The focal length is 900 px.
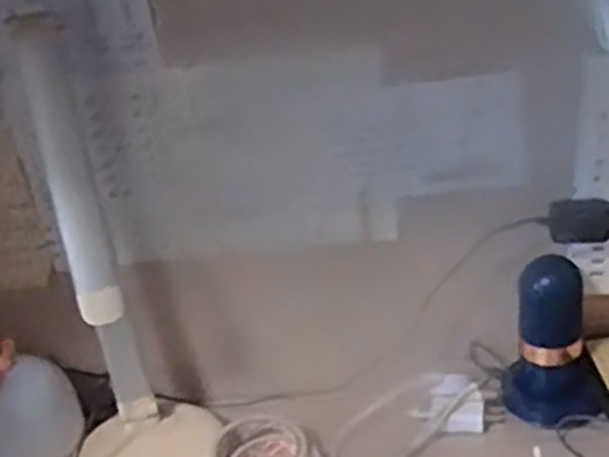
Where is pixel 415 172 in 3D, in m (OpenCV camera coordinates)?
(0.102, -0.051, 0.828)

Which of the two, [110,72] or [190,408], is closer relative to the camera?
[110,72]

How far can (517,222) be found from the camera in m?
0.809

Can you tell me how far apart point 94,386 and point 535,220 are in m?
0.496

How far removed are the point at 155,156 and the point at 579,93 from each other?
1.274 ft

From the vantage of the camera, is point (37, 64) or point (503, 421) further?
point (503, 421)

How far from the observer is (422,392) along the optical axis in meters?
0.875

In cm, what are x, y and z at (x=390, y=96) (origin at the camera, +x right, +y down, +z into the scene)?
(7.6, -11.5, 80.0)

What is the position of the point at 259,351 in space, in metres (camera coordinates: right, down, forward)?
(-0.047, 0.129, 0.948)

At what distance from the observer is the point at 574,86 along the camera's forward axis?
736 millimetres

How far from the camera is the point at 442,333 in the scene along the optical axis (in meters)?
0.873

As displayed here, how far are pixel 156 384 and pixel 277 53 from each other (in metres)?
0.368

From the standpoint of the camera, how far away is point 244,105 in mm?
832

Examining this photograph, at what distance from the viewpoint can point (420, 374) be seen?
2.917 feet

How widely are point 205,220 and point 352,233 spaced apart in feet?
0.479

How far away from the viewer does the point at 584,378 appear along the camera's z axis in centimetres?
83.4

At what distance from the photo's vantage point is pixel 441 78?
784 millimetres

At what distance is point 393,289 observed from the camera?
887mm

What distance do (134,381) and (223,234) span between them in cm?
16.7

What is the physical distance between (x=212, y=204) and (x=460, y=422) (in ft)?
1.053

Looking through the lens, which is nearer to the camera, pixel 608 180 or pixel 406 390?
pixel 608 180
